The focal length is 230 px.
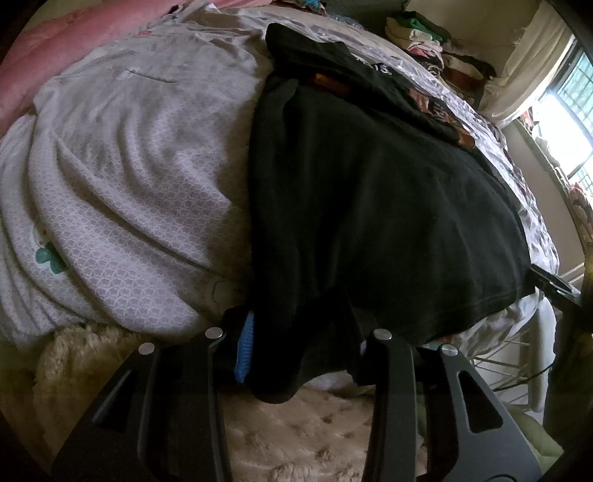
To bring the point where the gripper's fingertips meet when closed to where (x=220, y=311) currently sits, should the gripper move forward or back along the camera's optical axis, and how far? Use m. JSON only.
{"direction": "back", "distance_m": 0.032}

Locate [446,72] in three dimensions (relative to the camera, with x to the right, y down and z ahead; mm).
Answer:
(1196, -1308, 1161)

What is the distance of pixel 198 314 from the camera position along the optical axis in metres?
0.10

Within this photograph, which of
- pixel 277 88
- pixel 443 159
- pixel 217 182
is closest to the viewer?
pixel 217 182

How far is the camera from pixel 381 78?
0.28 m

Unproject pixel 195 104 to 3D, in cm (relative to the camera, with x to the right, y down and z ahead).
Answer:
(-7.7, -10.0, 14.0)

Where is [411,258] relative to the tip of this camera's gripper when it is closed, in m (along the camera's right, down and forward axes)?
(0.073, -0.020, 0.001)

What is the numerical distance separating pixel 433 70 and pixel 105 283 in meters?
2.00

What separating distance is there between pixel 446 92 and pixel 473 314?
2.749 feet

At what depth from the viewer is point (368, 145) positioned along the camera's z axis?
0.527ft

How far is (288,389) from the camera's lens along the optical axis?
8.6 centimetres

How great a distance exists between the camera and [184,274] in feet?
0.31

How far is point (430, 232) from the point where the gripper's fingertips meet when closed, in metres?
0.11

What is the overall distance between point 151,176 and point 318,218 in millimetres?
93

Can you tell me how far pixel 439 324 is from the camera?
13.4cm

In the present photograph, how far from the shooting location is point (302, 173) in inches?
4.94

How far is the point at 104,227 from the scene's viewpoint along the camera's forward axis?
0.08 meters

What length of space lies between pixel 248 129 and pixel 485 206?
0.883 ft

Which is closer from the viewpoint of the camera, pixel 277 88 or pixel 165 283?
pixel 165 283

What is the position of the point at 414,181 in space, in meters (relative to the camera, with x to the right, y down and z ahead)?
(0.095, -0.044, 0.162)

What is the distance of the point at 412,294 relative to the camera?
0.408 ft

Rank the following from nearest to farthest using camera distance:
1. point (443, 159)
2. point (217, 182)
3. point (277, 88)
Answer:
point (217, 182) → point (277, 88) → point (443, 159)

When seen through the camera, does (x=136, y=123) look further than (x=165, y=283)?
Yes

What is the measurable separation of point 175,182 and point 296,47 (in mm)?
250

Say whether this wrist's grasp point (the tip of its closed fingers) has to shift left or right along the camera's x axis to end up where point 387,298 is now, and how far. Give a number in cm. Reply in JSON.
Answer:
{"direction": "right", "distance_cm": 5.2}

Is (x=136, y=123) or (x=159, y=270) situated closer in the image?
(x=159, y=270)

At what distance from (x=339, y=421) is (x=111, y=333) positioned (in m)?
0.13
